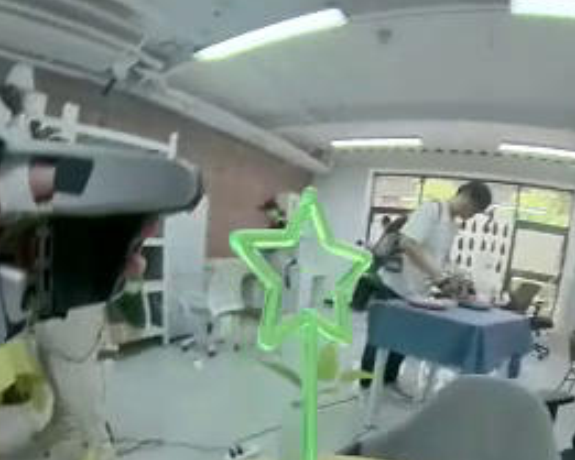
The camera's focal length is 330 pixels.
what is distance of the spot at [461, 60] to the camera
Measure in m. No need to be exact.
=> roughly 2.87 m
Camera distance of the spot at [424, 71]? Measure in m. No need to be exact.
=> roughly 3.24 m
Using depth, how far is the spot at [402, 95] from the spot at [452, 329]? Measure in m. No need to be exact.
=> roughly 3.20 m
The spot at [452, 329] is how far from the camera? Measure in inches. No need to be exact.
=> roughly 56 in
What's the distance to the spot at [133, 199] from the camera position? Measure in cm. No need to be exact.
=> roughly 17 cm
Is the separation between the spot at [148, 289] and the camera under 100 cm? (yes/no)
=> no
